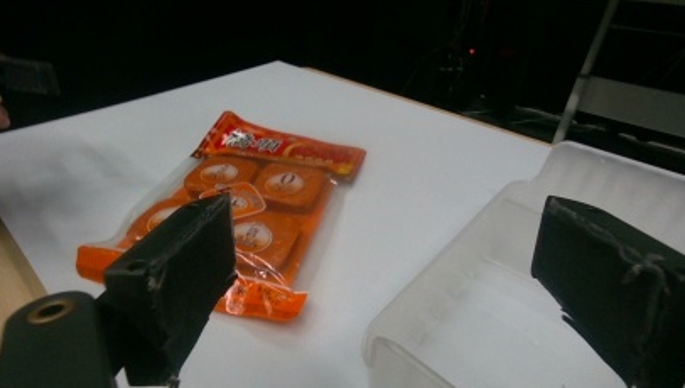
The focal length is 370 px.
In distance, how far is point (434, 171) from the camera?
418 millimetres

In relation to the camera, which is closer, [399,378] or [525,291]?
[399,378]

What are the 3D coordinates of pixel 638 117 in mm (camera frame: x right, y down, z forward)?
(1201, -311, 1463)

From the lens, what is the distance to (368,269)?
294 mm

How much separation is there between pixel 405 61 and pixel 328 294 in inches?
61.32

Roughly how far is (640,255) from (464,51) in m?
2.146

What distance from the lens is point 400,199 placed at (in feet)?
1.218

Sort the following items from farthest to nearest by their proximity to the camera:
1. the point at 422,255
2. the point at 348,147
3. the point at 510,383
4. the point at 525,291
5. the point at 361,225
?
the point at 348,147
the point at 361,225
the point at 422,255
the point at 525,291
the point at 510,383

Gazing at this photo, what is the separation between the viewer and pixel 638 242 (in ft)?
0.220

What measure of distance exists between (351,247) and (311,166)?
4.43 inches

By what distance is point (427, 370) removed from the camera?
0.445 ft

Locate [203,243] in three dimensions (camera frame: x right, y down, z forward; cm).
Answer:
(-3.0, 1.1, 7.9)

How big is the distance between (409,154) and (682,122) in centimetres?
153.6

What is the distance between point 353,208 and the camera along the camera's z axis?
36.0 centimetres

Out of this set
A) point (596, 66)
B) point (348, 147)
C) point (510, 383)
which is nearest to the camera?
point (510, 383)

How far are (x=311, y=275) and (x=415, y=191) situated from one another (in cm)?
15.5

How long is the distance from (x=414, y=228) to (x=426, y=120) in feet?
0.799

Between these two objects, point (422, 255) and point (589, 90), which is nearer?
point (422, 255)

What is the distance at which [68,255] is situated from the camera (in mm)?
302

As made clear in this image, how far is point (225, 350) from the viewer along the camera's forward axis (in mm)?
236

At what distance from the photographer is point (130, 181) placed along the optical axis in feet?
1.286

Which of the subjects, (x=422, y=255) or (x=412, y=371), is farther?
(x=422, y=255)

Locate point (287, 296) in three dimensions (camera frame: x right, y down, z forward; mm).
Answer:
(-38, 70, 252)
